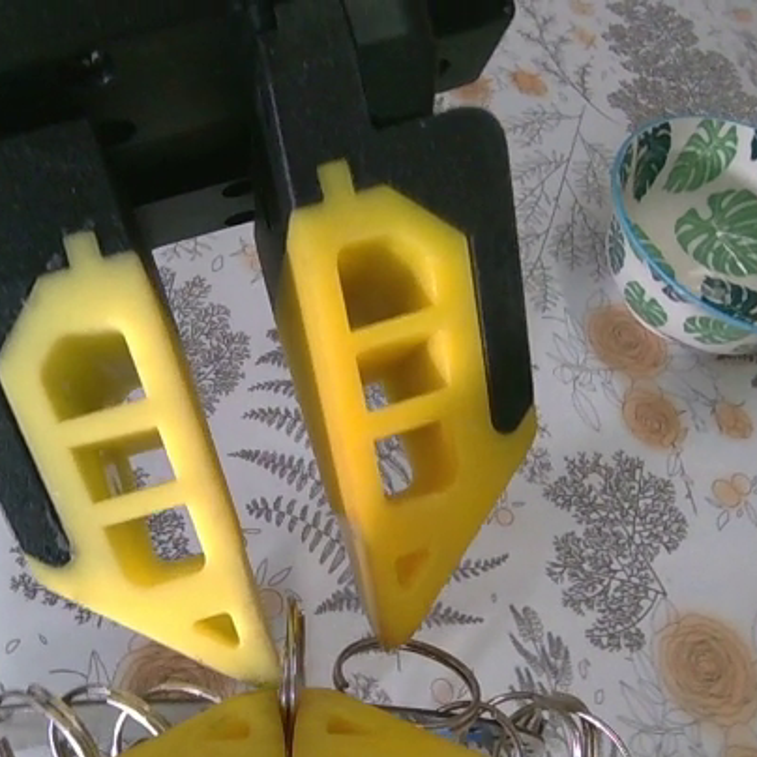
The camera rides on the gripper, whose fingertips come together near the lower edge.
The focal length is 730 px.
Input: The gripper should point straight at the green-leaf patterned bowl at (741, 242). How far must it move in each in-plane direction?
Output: 22.4 centimetres right and 1.5 centimetres up
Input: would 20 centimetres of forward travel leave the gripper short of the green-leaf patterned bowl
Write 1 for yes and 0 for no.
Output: 1
